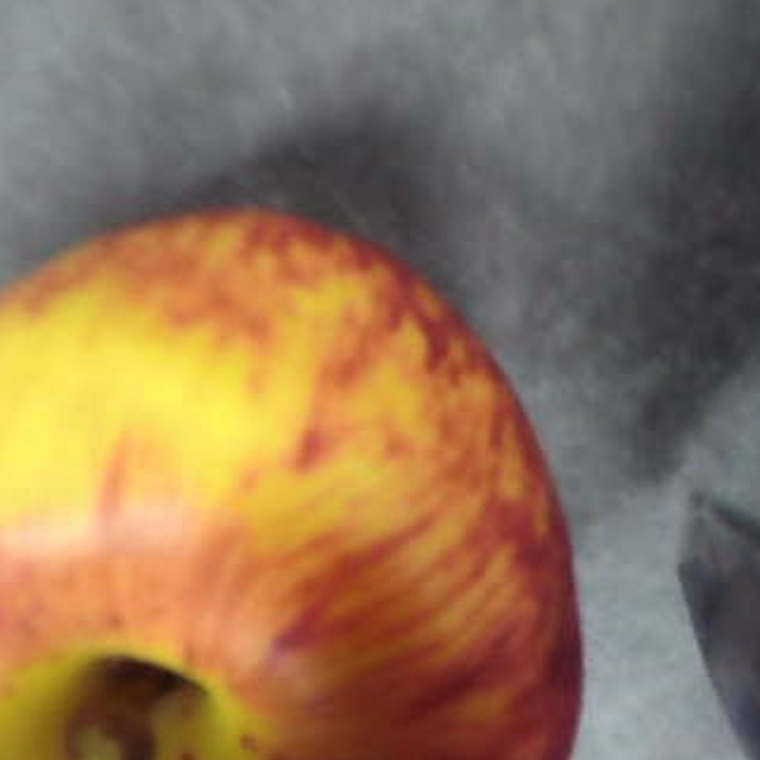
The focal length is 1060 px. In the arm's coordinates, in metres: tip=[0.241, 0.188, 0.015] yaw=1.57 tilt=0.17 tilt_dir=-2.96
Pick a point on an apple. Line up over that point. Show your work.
Apple: at (178, 533)
Where the gripper would land: (313, 520)
Offset right in the picture ≈ -0.008 m
Offset up in the picture ≈ 0.023 m
Picture right, in the arm's axes = (cos(yaw), sin(yaw)) = (cos(1.57), sin(1.57)) = (0.001, 1.000)
Picture up, in the arm's axes = (-sin(yaw), cos(yaw)) = (-1.000, 0.001)
Move = offset right * picture right + offset up * picture up = -0.008 * (0.001, 1.000) + 0.023 * (-1.000, 0.001) = (-0.023, -0.008) m
New position = tip + move = (0.241, 0.188) + (-0.023, -0.008) = (0.218, 0.180) m
Length of the move = sqrt((-0.023)^2 + (-0.008)^2) = 0.024 m
Lined up already (within 0.02 m)? 0.024 >= 0.02, so no
